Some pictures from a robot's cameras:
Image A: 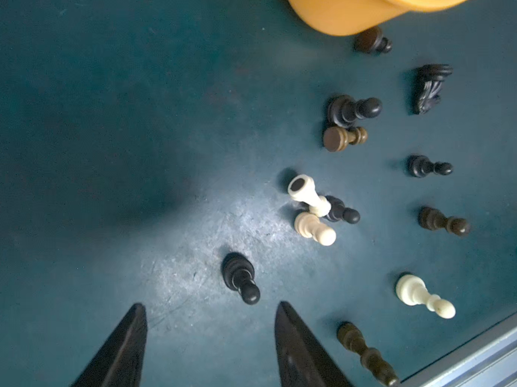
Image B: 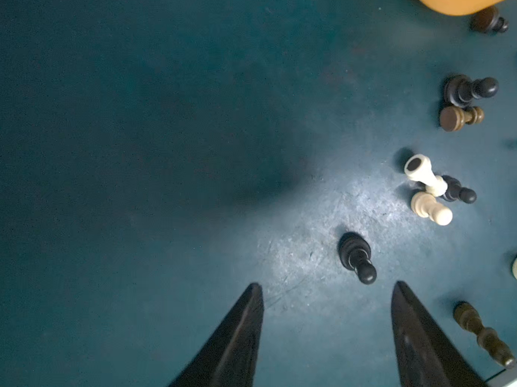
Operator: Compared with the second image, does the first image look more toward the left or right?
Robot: right
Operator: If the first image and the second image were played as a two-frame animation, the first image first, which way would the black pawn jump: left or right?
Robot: right
